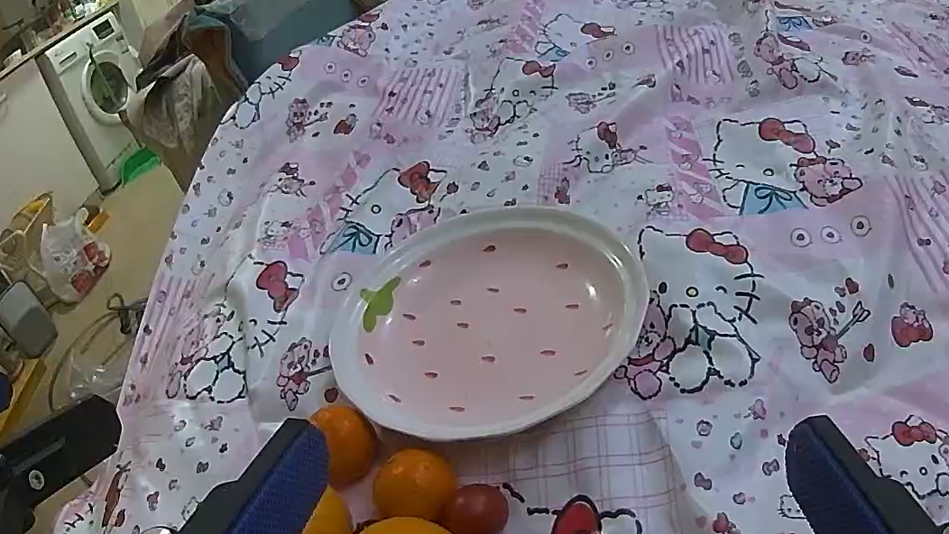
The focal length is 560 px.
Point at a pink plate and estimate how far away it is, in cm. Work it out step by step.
Position in the image: (492, 321)
Opposite edges: (336, 374), (642, 272)
Size in the image = sqrt((642 - 336)^2 + (374 - 272)^2) = 323 px
Actual size: about 19.5 cm
Distance = focal length * actual size / size in the image = 560 * 19.5 / 323 = 33.8 cm
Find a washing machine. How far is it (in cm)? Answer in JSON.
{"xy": [106, 78], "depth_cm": 199.2}
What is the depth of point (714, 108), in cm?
50.5
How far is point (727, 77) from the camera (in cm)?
53.4
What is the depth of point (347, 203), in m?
0.476
